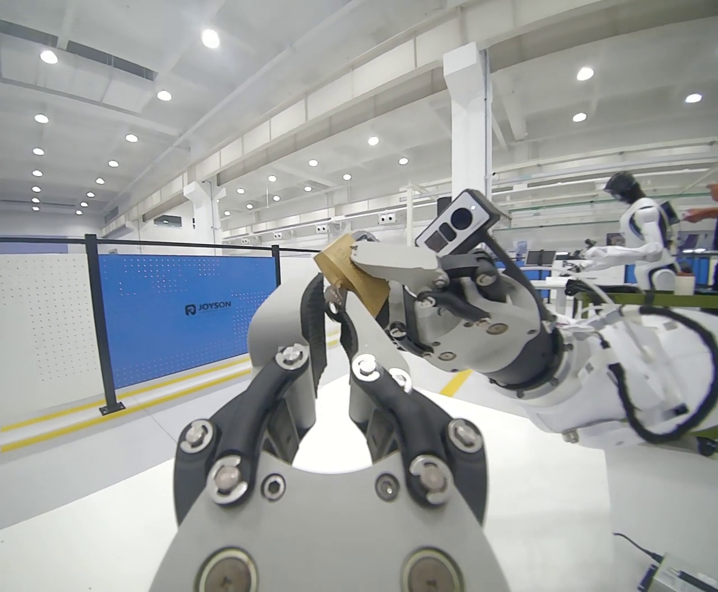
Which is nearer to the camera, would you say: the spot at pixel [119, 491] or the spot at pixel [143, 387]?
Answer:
The spot at pixel [119, 491] is nearer.
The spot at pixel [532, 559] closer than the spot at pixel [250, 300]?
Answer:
yes
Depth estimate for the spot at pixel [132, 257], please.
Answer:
It's 177.6 cm away.
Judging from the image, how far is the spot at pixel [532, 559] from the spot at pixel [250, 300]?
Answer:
~249.5 cm
